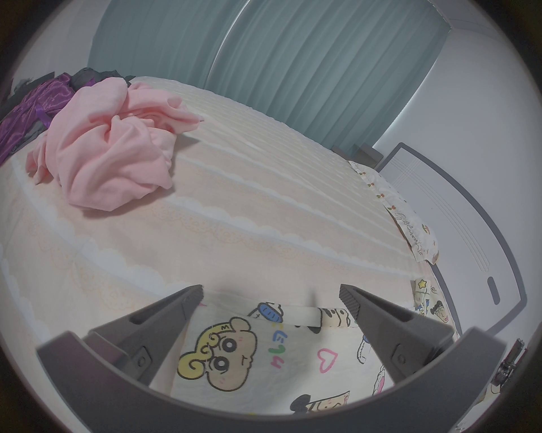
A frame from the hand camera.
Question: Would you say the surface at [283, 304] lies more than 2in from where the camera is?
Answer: yes

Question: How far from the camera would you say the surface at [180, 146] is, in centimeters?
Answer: About 18.5cm.

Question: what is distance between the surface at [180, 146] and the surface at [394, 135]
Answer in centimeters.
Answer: 165.4cm

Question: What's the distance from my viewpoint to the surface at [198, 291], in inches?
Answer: It's about 3.1in away.

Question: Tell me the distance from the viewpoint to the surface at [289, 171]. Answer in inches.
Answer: The surface at [289, 171] sits about 11.6in away.

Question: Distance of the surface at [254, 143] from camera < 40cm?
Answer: yes

